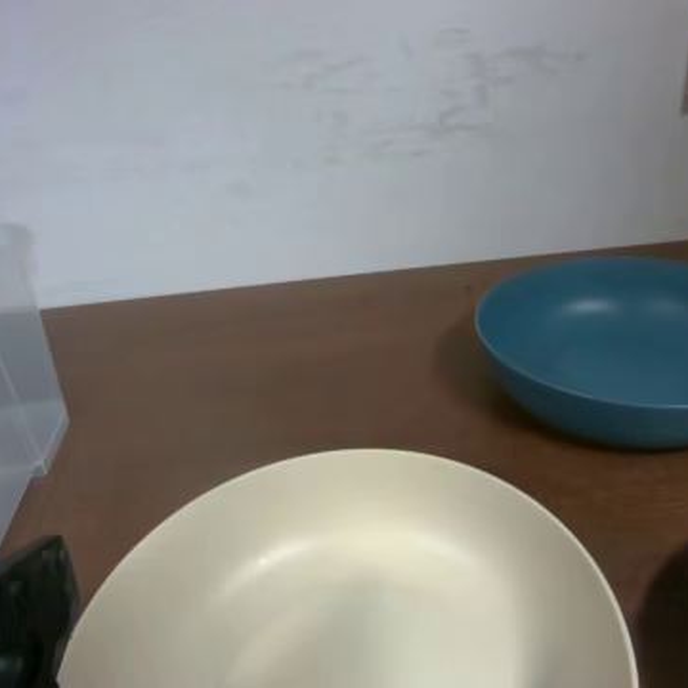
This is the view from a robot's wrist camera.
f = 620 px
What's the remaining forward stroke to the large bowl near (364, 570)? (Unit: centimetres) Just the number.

15.2

